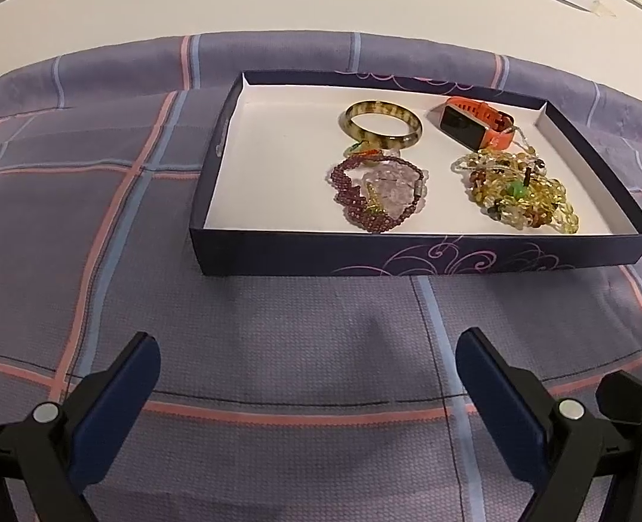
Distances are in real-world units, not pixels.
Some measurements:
Based on this photo, what's the distance between pixel (293, 214) and pixel (90, 35)? A rough figure will do. Tell me briefly. -> The distance is about 34 cm.
What is the distance between the camera and pixel (428, 348)? A rough figure will do. Tell me briefly. -> Around 16 cm.
Compute the norm of the vector from pixel (442, 386) to pixel (198, 30). A rough figure will do. Tell me briefly. -> Roughly 38 cm.
